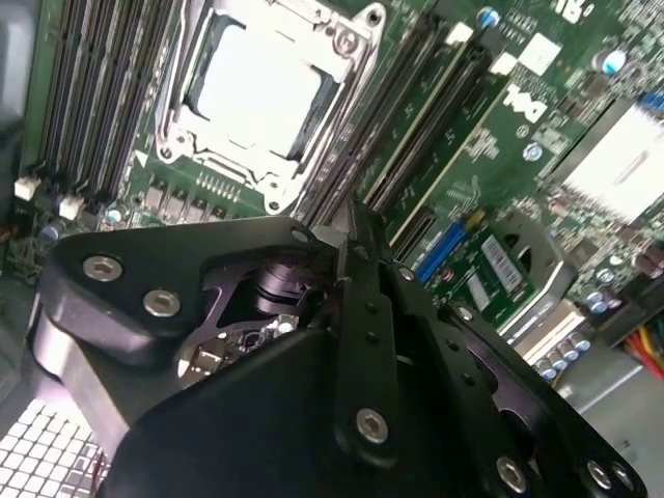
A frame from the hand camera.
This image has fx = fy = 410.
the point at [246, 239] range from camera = 0.10 m
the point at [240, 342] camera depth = 0.25 m
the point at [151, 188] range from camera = 0.20 m
